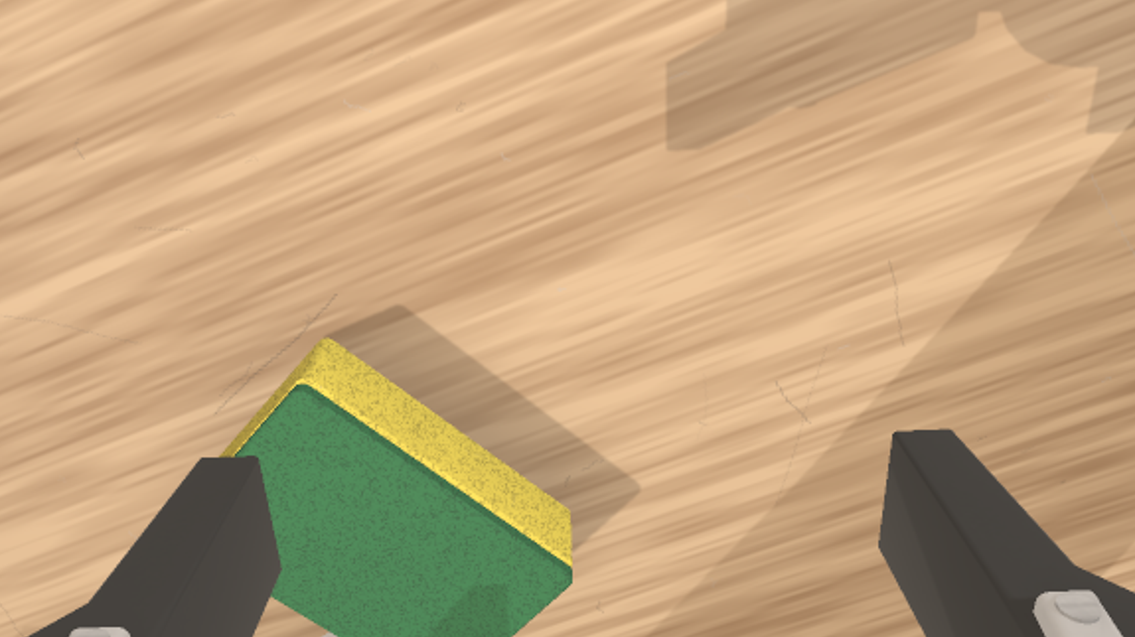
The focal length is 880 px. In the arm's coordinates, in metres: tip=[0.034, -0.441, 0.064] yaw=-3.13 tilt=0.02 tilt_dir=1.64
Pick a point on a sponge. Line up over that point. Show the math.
Sponge: at (399, 519)
Spot straight below the gripper: (566, 240)
Error right in the picture ≈ -0.053 m
Error up in the picture ≈ -0.072 m
Picture right, in the arm's axes = (cos(yaw), sin(yaw)) = (cos(-3.13), sin(-3.13)) = (-1.000, -0.012)
Picture up, in the arm's axes = (-sin(yaw), cos(yaw)) = (0.012, -1.000)
Move = error right · picture right + error up · picture up = -0.053 · (-1.000, -0.012) + (-0.072) · (0.012, -1.000) = (0.052, 0.073) m
Goal = tip + move = (0.034, -0.441) + (0.052, 0.073) = (0.086, -0.368) m
Length of the move = √(0.052² + 0.073²) = 0.090 m
Lined up already (within 0.02 m)? 0.090 ≥ 0.02, so no
